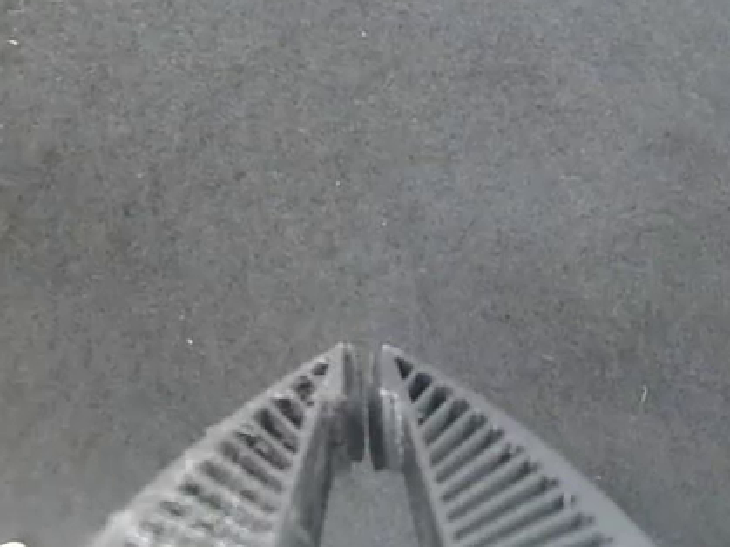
Tell me the distance between the camera and point <657, 147>. In inches, please.
Answer:
7.3 inches
Find the real distance, not the image one, between point <509, 493> and point <450, 345>. In inches, please.
Answer:
3.0 inches
Depth reading at point <462, 464>, in inches?
Answer:
4.1 inches
Estimate how far from the lens point <521, 455> is. In inches, please.
Answer:
4.0 inches
From this vantage point, how far off is point <575, 453>, in inches?
Answer:
6.4 inches
Determine whether point <509, 493> or point <168, 309> is closer to the camera.
Answer:
Point <509, 493>
point <450, 345> further than 9 inches from cam
Return a boolean.
Answer:
False
